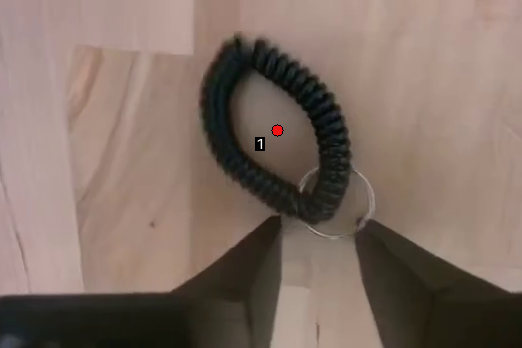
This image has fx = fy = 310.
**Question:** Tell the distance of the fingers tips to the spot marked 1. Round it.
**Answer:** 4 centimetres

